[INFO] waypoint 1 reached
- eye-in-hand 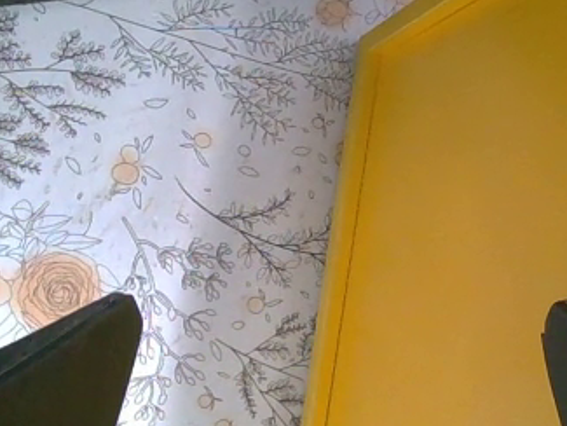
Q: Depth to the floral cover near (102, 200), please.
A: 33.7 centimetres
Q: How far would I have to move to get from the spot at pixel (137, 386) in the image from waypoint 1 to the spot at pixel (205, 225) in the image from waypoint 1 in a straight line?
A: 8.5 centimetres
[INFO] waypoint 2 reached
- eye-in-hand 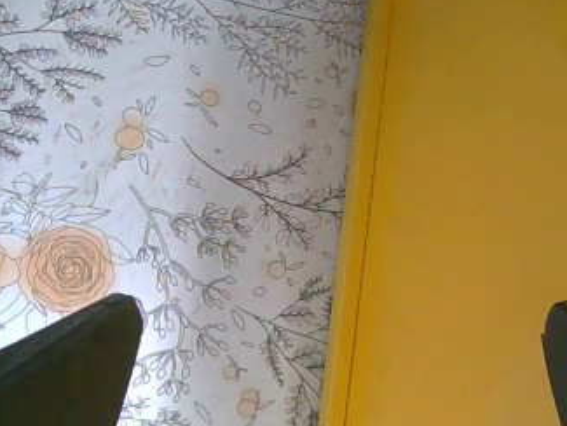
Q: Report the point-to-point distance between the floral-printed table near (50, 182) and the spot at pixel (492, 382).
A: 20.9 centimetres
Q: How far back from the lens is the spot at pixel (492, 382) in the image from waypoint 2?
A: 21.9 centimetres
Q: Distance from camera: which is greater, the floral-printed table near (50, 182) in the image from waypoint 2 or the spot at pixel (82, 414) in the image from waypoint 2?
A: the floral-printed table near (50, 182) in the image from waypoint 2
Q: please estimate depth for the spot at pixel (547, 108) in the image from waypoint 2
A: 21.1 centimetres
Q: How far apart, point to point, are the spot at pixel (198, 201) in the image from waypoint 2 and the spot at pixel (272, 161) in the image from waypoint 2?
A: 4.2 centimetres
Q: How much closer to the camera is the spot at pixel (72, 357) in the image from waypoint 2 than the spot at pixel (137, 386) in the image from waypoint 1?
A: 21.7 centimetres
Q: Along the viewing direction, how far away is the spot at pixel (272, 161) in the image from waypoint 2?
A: 34.1 centimetres
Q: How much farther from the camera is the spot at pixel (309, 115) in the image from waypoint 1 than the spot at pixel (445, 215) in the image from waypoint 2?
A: 11.1 centimetres
